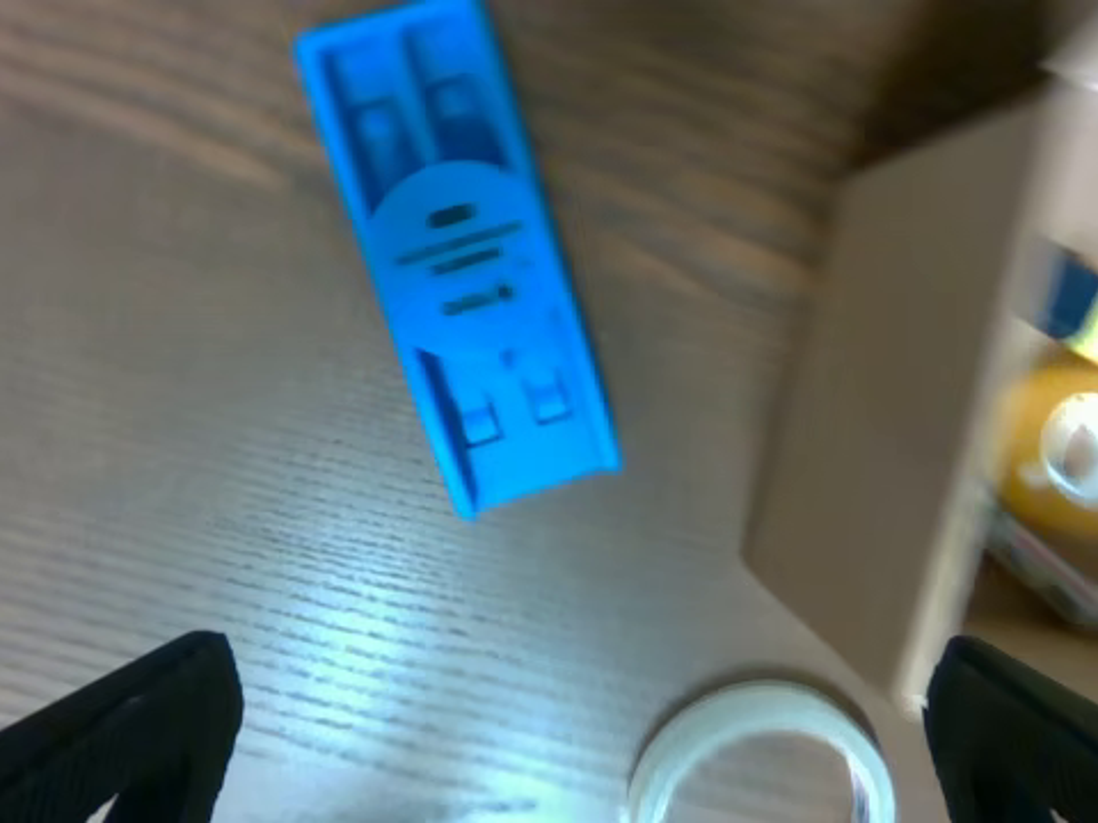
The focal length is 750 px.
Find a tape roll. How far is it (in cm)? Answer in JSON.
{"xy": [1087, 444], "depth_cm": 25.3}
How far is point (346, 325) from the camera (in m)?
0.229
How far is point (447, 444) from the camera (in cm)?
21.7
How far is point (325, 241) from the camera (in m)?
0.225
